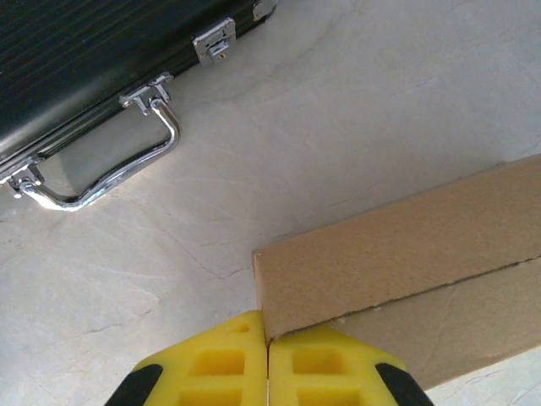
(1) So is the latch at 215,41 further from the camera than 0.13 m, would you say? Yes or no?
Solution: yes
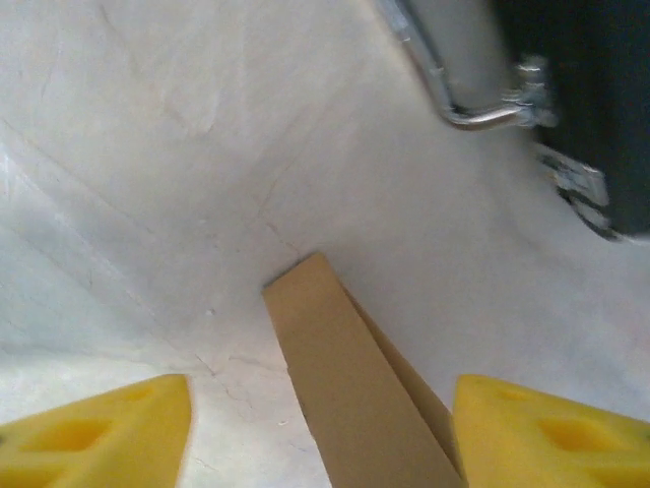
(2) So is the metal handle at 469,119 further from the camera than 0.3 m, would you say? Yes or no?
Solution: no
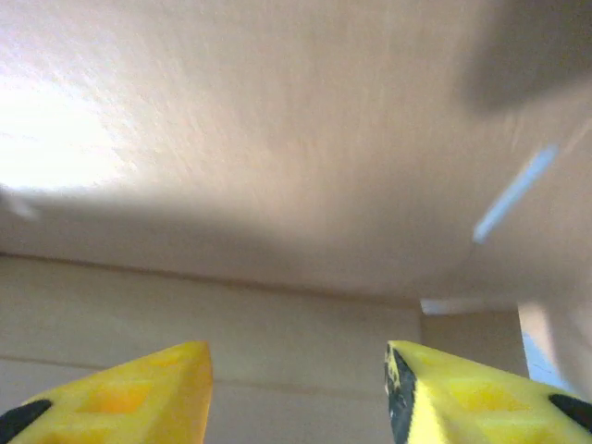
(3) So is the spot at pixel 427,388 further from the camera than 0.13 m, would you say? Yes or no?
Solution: no
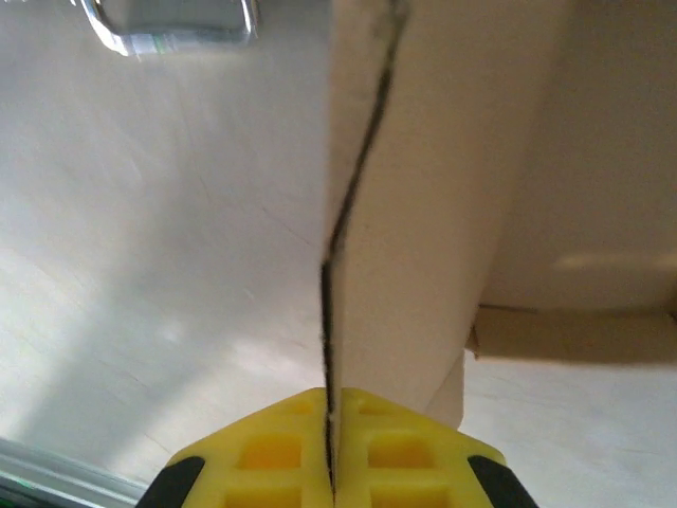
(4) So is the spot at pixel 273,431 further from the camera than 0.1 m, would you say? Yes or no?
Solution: no
